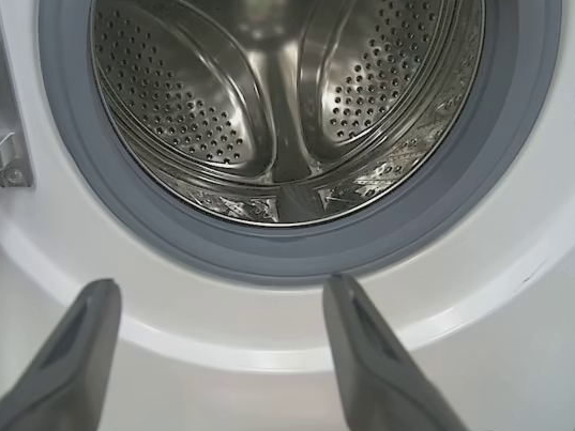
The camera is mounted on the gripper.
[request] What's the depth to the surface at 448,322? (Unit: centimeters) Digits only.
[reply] 45.1
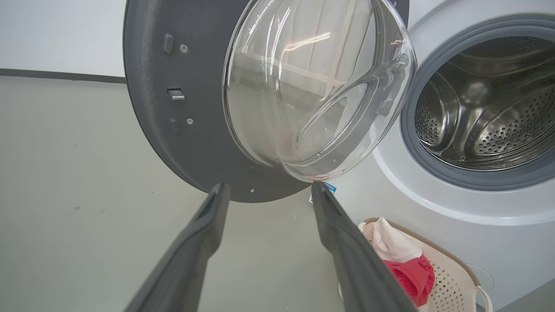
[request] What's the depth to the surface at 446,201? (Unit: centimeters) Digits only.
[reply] 51.4
